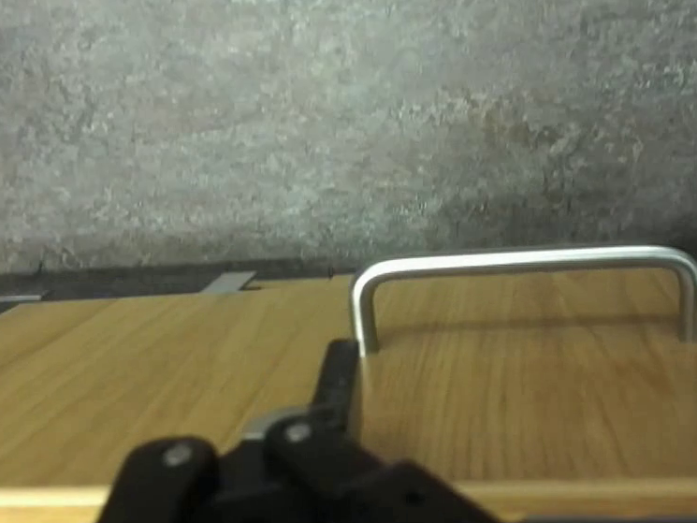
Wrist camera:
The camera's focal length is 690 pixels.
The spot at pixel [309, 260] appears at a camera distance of 41.3 inches.
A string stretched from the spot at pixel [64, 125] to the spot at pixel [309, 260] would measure 16.4 inches.
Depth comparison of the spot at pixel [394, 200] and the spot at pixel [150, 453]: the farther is the spot at pixel [394, 200].
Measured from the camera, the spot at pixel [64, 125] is 42.4 inches away.
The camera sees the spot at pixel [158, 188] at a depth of 42.2 inches.
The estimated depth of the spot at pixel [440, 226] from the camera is 39.2 inches.
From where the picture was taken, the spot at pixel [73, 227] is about 44.1 inches away.
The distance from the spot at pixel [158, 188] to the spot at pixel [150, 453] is 39.6 inches.
